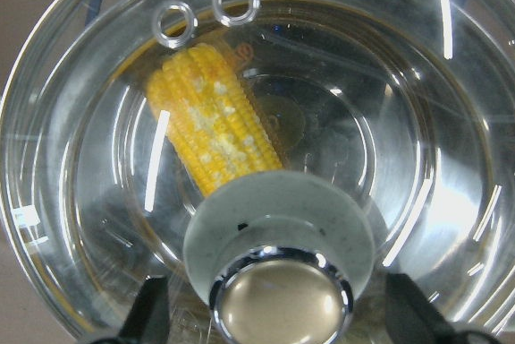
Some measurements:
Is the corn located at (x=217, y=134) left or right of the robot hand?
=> left
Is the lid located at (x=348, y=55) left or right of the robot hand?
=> right
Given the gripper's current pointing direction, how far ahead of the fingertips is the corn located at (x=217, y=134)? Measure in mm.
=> 61
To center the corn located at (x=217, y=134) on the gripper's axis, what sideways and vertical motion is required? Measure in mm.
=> left 26, then up 53
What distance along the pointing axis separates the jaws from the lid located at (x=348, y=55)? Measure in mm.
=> 98
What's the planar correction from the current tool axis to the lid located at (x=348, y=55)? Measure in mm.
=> right 50, then up 97
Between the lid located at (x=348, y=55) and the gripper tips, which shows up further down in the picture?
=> the gripper tips
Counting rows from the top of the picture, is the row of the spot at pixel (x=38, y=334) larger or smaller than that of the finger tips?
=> larger
